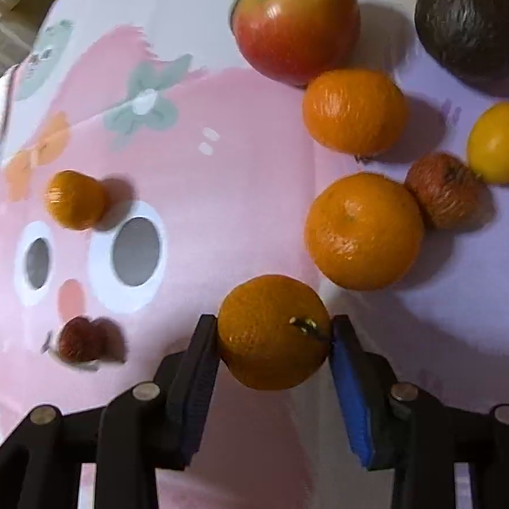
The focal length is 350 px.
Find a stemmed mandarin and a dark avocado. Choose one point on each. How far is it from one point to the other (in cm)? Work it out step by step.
Stemmed mandarin: pixel (273, 332), depth ~ 10.4 cm
Dark avocado: pixel (472, 22), depth ~ 10.8 cm
Gap across the image ~ 14.1 cm
Depth gap = 10.8 - 10.4 = 0.4 cm
Total distance = sqrt(gap across the image**2 + depth gap**2) = sqrt(14.1**2 + 0.4**2) = 14.1 cm
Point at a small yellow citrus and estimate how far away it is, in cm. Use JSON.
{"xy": [502, 143], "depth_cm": 11.6}
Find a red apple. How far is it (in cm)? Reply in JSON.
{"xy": [297, 16], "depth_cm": 13.1}
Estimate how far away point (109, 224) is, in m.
0.210
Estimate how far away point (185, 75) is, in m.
0.212
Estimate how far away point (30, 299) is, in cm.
23.2
